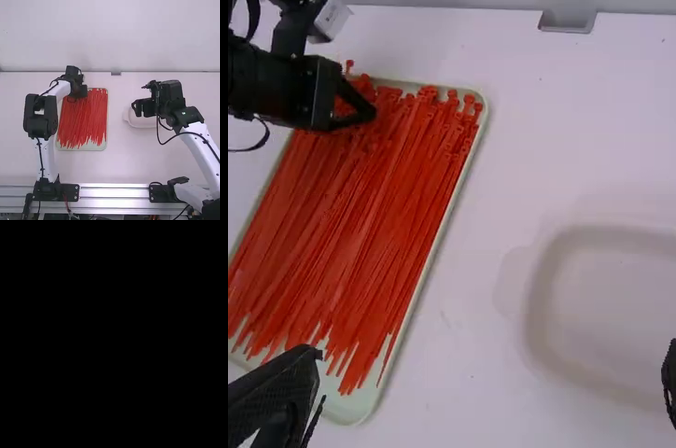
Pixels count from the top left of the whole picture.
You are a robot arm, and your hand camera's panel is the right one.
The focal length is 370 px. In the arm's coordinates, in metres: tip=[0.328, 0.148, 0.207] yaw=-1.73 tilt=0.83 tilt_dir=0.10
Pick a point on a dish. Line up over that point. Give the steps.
Dish: pixel (639, 234)
Going straight down, the gripper lands at: (571, 360)
Gap right in the picture ≈ 0.065 m
Gap up in the picture ≈ 0.098 m
Picture right, in the arm's axes = (cos(yaw), sin(yaw)) = (cos(-1.73), sin(-1.73)) = (-0.159, -0.987)
Picture up, in the arm's axes = (-sin(yaw), cos(yaw)) = (0.987, -0.159)
Move = gap right × picture right + gap up × picture up = 0.065 × (-0.159, -0.987) + 0.098 × (0.987, -0.159) = (0.086, -0.080) m
Target = tip + move = (0.328, 0.148) + (0.086, -0.080) = (0.414, 0.068) m
Distance to move = √(0.086² + (-0.080)²) = 0.117 m
Lined up before moving (within 0.02 m)? 0.117 ≥ 0.02, so no
